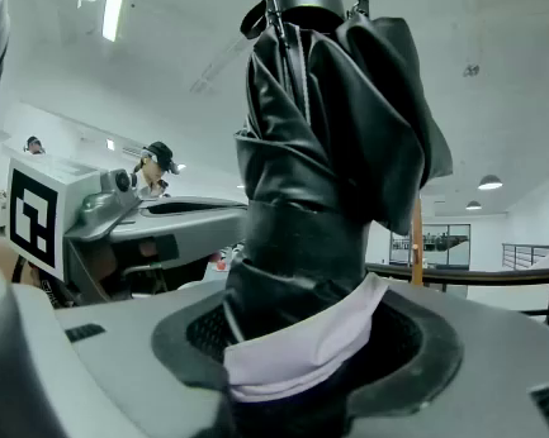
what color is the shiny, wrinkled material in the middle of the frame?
It's black.

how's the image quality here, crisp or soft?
a bit soft, with a greenish tint

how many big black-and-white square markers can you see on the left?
just one

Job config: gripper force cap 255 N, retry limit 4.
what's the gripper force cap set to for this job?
255 N

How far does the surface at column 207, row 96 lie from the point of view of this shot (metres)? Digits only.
3.0

